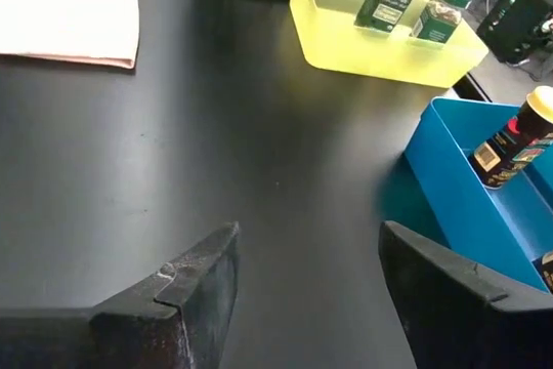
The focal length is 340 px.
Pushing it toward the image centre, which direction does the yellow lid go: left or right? left
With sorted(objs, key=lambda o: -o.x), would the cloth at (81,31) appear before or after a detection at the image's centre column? after
